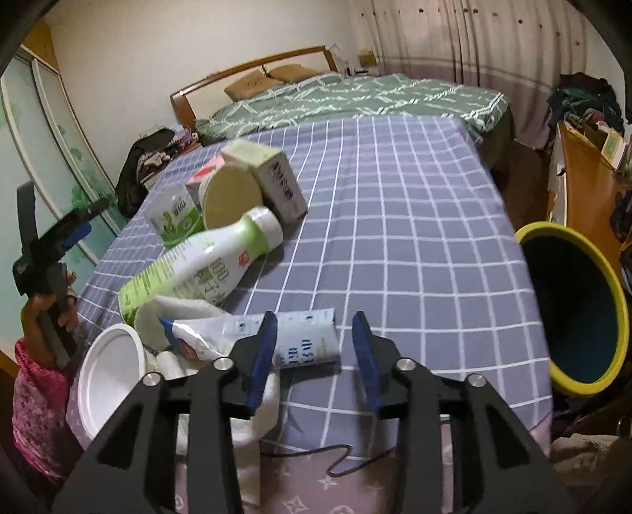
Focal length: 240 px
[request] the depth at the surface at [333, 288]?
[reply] From the lens, the surface at [333, 288] is about 18.0 cm away.
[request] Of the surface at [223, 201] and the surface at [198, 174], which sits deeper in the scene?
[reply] Depth comparison of the surface at [223, 201] and the surface at [198, 174]: the farther is the surface at [198, 174].
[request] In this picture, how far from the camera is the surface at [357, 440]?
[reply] From the viewpoint of this photo, the surface at [357, 440] is 10.5 cm away.
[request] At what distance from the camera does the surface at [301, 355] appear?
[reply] The z-distance from the camera to the surface at [301, 355] is 13.2 cm.
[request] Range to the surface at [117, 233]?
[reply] From the viewpoint of this photo, the surface at [117, 233] is 128.5 cm away.
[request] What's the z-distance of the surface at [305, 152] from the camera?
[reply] The surface at [305, 152] is at a depth of 36.1 cm.
